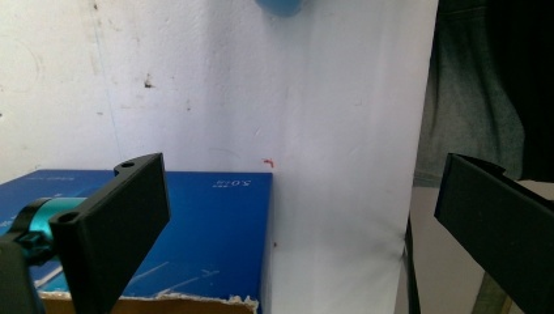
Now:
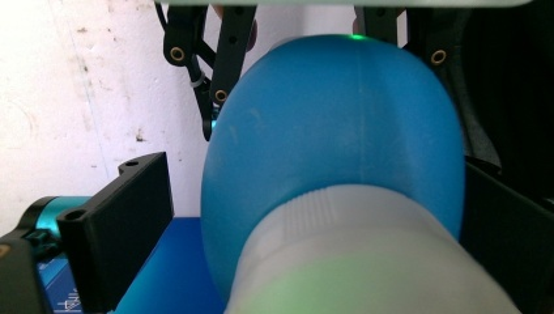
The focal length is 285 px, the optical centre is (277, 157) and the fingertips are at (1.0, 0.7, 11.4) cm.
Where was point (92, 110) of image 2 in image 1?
[100, 52]
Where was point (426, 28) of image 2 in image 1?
out of view
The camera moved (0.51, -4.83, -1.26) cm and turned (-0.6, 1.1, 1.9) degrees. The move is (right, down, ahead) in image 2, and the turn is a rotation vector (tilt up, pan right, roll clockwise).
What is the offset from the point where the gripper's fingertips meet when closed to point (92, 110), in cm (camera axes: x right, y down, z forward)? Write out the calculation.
Same point in image 1: (100, 52)
Lens distortion: small
With the camera's turn undone = (100, 52) rotated by (0.6, -1.1, -1.9) degrees = (88, 53)
Parallax in y = 53 - 110 = -57 px
Pixels from centre = 53 - 157 = -104 px
Depth = (focal length × move down - pixels from centre × move ahead) / parallax = (285 × (-4.83) - (-104) × (-1.26)) / (-57) = (-1376.55 - 131.04) / (-57) = -1507.59 / (-57) = 26.4 cm
Right of the camera ≈ -17.3 cm
Down from the camera ≈ -4.4 cm
From the fingertips = (right, down, depth) - fingertips = (-17.3, -4.4, 26.4) - (1.0, 0.7, 11.4) = (-18.3, -5.1, 15.0) cm
Would the fingertips close on that exact spot? no
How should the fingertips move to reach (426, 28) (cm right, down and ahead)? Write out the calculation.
Same point in image 1: out of view, so can't triangulate
Estimated depth ≈ 10.4 cm
Right of the camera = (x - centre x) × depth / focal length = (426 - 277) × 10.4 / 285 = 5.4 cm
Down from the camera = (y - centre y) × depth / focal length = (28 - 157) × 10.4 / 285 = -4.7 cm
From the fingertips = (right, down, depth) - fingertips = (5.4, -4.7, 10.4) - (1.0, 0.7, 11.4) = (4.4, -5.4, -1.0) cm
Would the fingertips close on that exact spot? no
